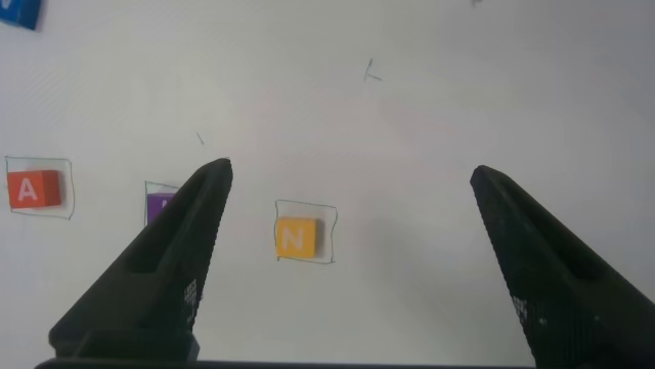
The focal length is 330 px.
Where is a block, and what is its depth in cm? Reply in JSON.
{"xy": [35, 193], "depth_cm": 26.3}
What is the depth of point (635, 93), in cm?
25.6
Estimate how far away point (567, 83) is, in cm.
25.8
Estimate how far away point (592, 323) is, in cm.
6.9
